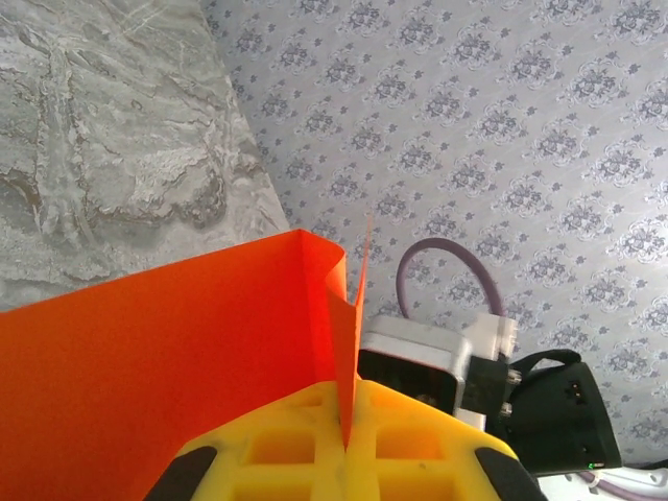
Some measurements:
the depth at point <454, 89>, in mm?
612 mm
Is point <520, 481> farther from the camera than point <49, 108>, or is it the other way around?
point <49, 108>
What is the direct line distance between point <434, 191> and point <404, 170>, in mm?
59 mm
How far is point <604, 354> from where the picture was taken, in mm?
625 mm
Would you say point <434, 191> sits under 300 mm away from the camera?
no
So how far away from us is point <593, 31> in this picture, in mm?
540 mm
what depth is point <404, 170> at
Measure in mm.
662 mm
